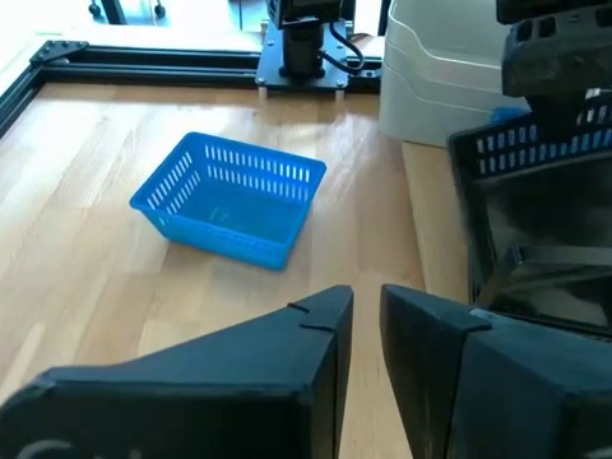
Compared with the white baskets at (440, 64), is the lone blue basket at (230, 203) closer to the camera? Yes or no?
No.
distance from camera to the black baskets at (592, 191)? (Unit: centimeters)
Roughly 33.6 cm.
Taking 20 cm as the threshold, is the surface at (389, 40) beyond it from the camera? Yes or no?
Yes.
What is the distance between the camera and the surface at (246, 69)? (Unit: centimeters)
Roughly 66.9 cm.
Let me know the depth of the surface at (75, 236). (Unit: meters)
Roughly 0.446 m.
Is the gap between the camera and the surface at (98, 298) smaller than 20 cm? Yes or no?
No.
